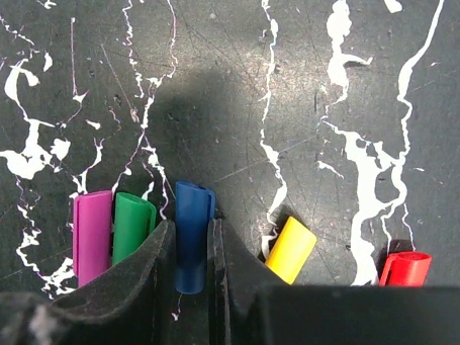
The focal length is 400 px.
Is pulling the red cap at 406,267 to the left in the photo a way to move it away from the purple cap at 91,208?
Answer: No
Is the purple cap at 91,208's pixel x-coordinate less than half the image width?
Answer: Yes
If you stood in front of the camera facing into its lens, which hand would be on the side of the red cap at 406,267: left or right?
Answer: Left
